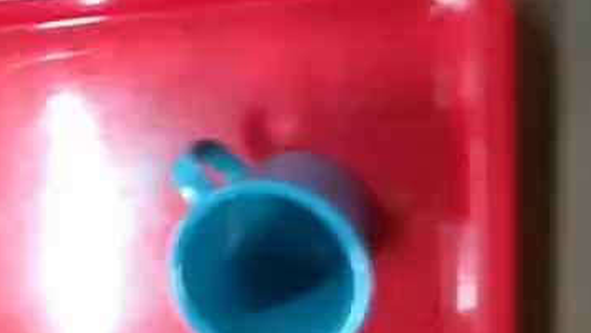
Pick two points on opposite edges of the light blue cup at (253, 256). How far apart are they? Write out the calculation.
True span ≈ 7.5 cm
Edges: (171, 254), (371, 261)
Apparent span = √((371 − 171)² + (261 − 254)²) = 200 px
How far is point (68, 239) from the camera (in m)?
0.331
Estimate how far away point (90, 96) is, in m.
0.307
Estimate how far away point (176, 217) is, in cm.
31.5
